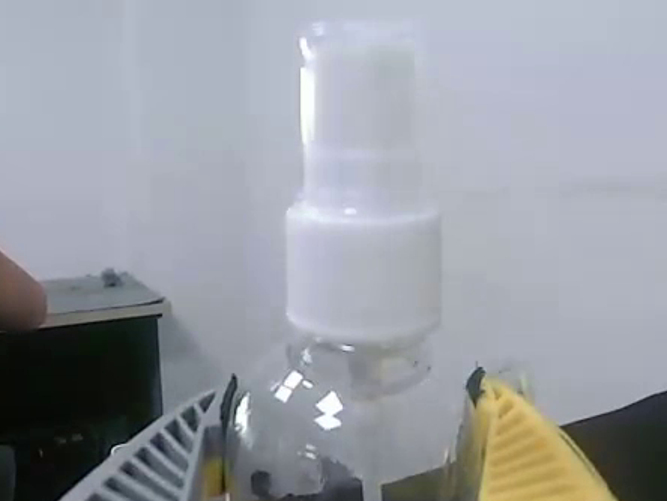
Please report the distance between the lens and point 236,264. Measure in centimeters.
171.0 centimeters
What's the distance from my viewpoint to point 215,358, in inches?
70.5 inches
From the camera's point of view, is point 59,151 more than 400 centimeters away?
no
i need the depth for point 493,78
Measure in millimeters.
990 millimeters
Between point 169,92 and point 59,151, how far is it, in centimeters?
33.7 centimeters
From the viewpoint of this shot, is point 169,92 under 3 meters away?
yes
